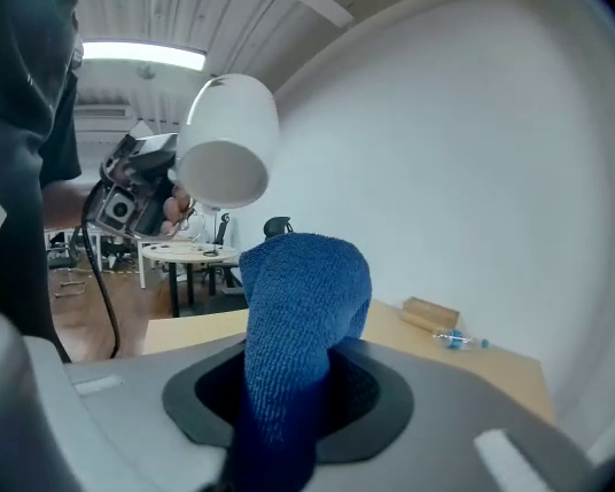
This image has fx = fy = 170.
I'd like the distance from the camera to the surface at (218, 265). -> 47.3 inches or so.
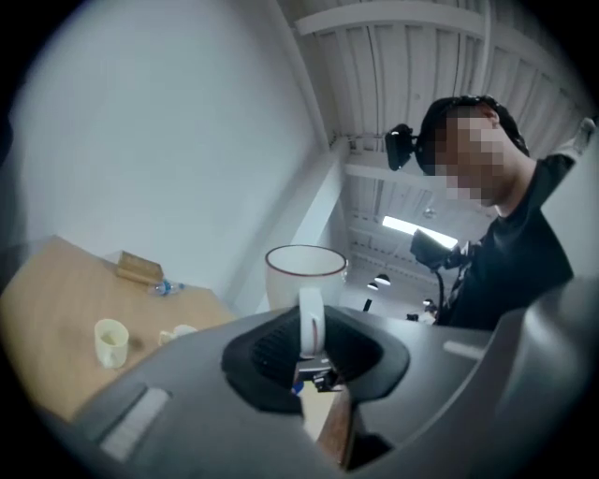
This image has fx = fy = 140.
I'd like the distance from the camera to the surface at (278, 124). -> 34.9 inches or so.
